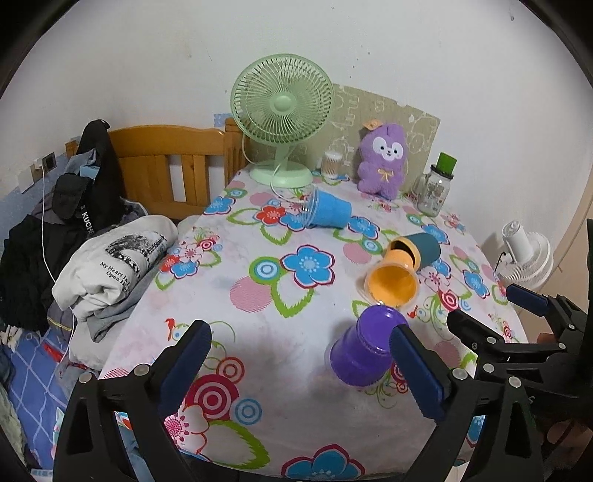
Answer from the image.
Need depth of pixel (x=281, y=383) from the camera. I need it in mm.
213
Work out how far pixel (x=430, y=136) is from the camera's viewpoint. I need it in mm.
551
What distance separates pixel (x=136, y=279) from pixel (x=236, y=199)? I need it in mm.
283
